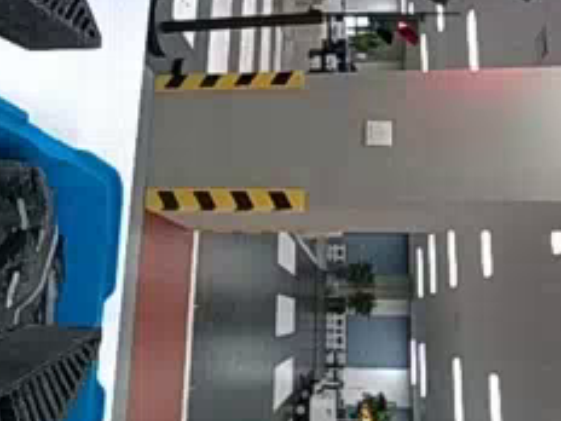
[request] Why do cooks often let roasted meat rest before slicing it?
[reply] To keep the juices in
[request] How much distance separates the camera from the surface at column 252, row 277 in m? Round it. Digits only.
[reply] 5.4
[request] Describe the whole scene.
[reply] The picture is turned on its side and shows a large indoor space with a grey pillar, strip lights on the ceiling and some plants in the background. Close to the camera, a blue bin holding dark items sits on a white surface, with black ridged gripper fingers at the edge of the view. The floor beyond has grey and reddish areas with white markings.
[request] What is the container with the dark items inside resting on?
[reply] A white surface
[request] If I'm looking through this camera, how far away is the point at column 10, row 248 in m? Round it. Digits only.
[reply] 0.4
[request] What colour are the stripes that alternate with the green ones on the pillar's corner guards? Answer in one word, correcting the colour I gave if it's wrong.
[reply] Yellow
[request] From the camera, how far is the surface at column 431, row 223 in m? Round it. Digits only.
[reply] 2.9
